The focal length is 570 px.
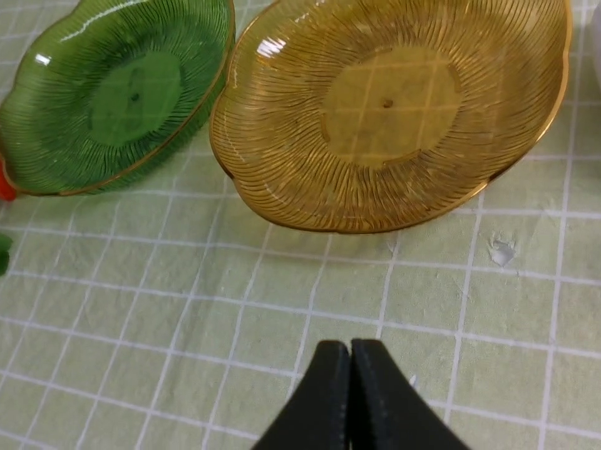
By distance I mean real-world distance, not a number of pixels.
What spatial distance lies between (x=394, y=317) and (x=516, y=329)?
0.230ft

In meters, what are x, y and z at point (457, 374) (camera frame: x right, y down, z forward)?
(0.088, 0.084, 0.311)

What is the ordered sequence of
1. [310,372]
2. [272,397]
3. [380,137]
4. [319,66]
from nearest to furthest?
[310,372] → [272,397] → [380,137] → [319,66]

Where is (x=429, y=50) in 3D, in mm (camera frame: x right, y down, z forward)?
(95, -129, 418)

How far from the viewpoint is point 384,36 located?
0.441 meters

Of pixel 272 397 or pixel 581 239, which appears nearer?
pixel 581 239

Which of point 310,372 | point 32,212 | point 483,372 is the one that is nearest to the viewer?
point 310,372

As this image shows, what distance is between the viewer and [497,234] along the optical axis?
1.100 feet

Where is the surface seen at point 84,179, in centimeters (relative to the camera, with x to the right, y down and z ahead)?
(-18.8, -4.0, 50.9)

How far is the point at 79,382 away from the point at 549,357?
319 millimetres

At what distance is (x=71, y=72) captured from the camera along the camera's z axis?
0.576 meters

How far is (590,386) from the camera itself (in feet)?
0.925

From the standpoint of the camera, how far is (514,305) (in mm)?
314

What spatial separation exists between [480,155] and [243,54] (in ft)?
0.664

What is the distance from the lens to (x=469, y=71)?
395mm

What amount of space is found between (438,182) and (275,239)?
0.120 metres

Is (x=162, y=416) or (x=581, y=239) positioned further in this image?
(x=162, y=416)

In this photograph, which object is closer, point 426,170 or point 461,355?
point 461,355

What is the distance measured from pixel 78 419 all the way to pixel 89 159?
231mm

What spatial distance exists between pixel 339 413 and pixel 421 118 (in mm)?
335

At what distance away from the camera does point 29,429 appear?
0.418 metres

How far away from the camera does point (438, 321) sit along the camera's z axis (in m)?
0.328

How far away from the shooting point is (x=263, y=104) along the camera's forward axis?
446mm
